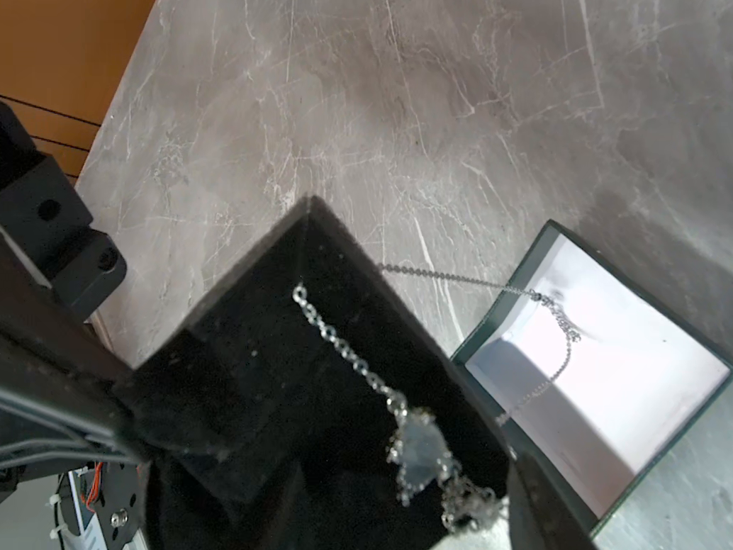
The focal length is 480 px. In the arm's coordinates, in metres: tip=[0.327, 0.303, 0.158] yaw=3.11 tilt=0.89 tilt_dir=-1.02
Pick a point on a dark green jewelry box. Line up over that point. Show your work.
Dark green jewelry box: pixel (517, 281)
Going straight down, the gripper lands at: (409, 479)
Offset right in the image ≈ -0.029 m, ignoring height (the point only appears right of the landing spot because of the viewpoint)
Offset up in the image ≈ 0.050 m
Image right, in the arm's axes = (cos(yaw), sin(yaw)) = (cos(3.11), sin(3.11)) = (-1.000, 0.032)
Image up, in the arm's axes = (-sin(yaw), cos(yaw)) = (-0.032, -1.000)
Move = offset right · image right + offset up · image up = -0.029 · (-1.000, 0.032) + 0.050 · (-0.032, -1.000) = (0.027, -0.051) m
Goal = tip + move = (0.327, 0.303) + (0.027, -0.051) = (0.354, 0.252) m
Length of the move = √(0.027² + (-0.051)²) = 0.058 m
Lined up before moving (within 0.02 m)? 0.058 ≥ 0.02, so no
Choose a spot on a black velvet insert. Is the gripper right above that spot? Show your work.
Black velvet insert: pixel (244, 400)
Going straight down, the gripper lands at: (409, 479)
Offset right in the image ≈ -0.021 m
Offset up in the image ≈ 0.014 m
Image right, in the arm's axes = (cos(yaw), sin(yaw)) = (cos(3.11), sin(3.11)) = (-1.000, 0.032)
Image up, in the arm's axes = (-sin(yaw), cos(yaw)) = (-0.032, -1.000)
Move = offset right · image right + offset up · image up = -0.021 · (-1.000, 0.032) + 0.014 · (-0.032, -1.000) = (0.021, -0.015) m
Goal = tip + move = (0.327, 0.303) + (0.021, -0.015) = (0.348, 0.288) m
Length of the move = √(0.021² + (-0.015)²) = 0.026 m
Lined up (within 0.02 m)? 0.026 ≥ 0.02, so no
